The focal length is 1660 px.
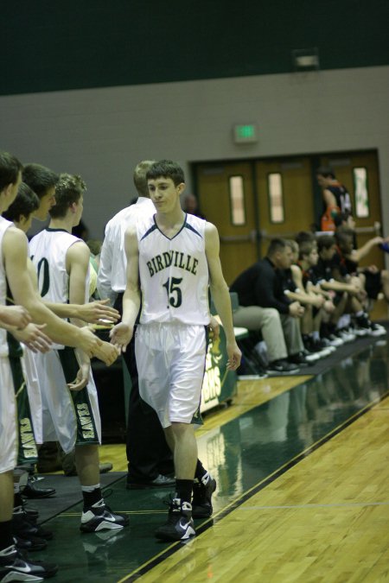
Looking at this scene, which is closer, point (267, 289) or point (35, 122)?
point (267, 289)

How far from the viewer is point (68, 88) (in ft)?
77.0

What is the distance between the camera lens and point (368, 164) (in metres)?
23.5

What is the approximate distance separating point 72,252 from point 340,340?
11620 millimetres

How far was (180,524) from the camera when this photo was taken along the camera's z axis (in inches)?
274

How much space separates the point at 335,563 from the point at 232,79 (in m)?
17.4

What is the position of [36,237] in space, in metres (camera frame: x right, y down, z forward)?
(-0.74, -0.25, 7.76)

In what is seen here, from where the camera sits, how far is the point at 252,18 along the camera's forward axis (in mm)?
22998

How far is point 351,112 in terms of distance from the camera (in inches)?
907

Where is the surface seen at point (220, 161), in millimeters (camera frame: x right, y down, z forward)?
(363, -1857, 23599)

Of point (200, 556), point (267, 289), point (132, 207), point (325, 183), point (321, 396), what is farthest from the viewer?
point (325, 183)

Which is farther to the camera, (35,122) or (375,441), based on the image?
(35,122)

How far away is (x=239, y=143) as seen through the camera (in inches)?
914

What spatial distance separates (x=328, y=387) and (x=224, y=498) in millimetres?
5940

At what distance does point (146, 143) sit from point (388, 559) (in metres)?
17.5

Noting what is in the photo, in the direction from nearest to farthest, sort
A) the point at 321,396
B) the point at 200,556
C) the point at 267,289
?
the point at 200,556 → the point at 321,396 → the point at 267,289

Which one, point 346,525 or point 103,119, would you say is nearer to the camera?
point 346,525

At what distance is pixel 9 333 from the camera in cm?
589

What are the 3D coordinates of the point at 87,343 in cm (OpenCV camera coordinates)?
(-41, 20, 638)

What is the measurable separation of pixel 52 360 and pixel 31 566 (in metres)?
1.41

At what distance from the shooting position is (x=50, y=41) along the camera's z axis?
76.7ft

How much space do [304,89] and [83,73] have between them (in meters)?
3.14

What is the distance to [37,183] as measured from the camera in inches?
291
